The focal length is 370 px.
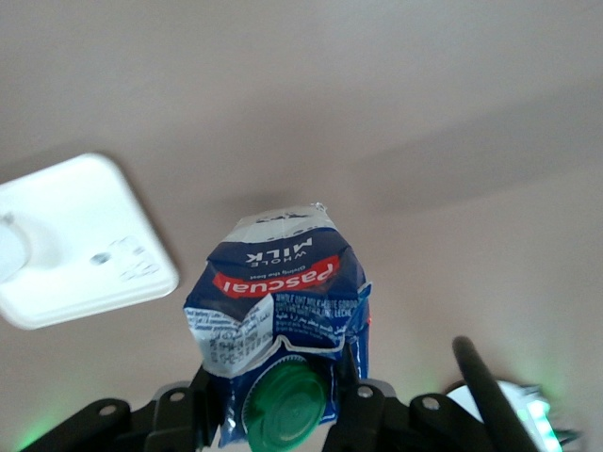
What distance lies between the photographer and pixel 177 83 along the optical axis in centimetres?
40.8

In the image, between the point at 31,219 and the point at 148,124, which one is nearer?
the point at 148,124

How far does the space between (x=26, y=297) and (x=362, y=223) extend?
0.53 m

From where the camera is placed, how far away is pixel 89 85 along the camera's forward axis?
0.42 metres

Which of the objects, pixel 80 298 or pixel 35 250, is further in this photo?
pixel 80 298

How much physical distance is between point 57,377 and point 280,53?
2.232 ft

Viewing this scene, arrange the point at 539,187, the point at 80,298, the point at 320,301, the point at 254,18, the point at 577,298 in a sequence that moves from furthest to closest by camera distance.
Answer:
the point at 80,298 > the point at 577,298 > the point at 539,187 > the point at 254,18 > the point at 320,301

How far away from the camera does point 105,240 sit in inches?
19.90

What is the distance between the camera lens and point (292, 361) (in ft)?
0.40

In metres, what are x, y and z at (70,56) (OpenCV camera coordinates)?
(-0.261, -0.192, 0.404)

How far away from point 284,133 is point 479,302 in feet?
1.17

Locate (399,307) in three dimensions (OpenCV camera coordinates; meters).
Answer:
(0.137, 0.115, 0.525)

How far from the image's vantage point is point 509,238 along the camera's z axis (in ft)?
1.51

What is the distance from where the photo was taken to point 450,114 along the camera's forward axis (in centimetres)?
39.9

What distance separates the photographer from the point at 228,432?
122 mm

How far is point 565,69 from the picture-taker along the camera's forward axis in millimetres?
370

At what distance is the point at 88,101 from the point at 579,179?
1.910 feet

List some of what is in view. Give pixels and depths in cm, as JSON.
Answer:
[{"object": "tray", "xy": [79, 235], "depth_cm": 50.6}, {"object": "carton", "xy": [278, 306], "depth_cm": 12.4}]
